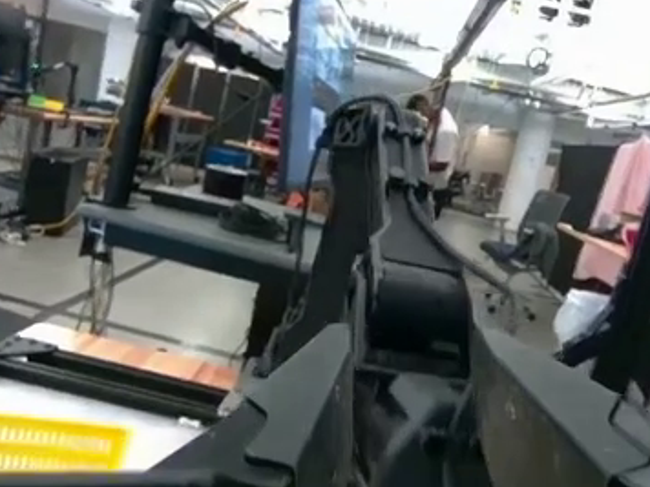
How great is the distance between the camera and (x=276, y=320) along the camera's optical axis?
104.5 cm

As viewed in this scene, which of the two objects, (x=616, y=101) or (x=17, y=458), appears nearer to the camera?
(x=17, y=458)

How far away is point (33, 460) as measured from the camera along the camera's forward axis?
56.0cm

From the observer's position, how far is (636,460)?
0.191 ft

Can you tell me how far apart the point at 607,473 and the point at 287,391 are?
3.9 centimetres

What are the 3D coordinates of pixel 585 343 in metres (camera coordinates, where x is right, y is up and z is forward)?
(0.300, -0.116, 0.661)

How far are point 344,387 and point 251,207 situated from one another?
1118 millimetres

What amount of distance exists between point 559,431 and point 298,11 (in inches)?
38.75

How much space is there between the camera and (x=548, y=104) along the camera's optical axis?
4.870 meters

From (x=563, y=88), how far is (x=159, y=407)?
15.904ft

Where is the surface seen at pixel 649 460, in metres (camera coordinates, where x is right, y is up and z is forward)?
(0.033, -0.022, 0.058)

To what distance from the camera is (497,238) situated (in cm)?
484.0

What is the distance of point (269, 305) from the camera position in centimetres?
105.0

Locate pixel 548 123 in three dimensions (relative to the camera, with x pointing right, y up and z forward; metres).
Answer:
(1.914, 1.030, 4.942)

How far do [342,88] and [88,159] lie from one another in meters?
3.594

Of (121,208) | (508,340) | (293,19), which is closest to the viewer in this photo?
(508,340)

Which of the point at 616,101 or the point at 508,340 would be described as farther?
the point at 616,101

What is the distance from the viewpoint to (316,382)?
0.261 feet

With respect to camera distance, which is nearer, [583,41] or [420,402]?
[420,402]

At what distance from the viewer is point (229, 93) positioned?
5372 millimetres

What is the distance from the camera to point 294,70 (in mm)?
975

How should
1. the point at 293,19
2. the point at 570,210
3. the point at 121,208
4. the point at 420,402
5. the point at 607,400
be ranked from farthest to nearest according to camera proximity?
the point at 570,210 > the point at 121,208 > the point at 293,19 > the point at 420,402 > the point at 607,400
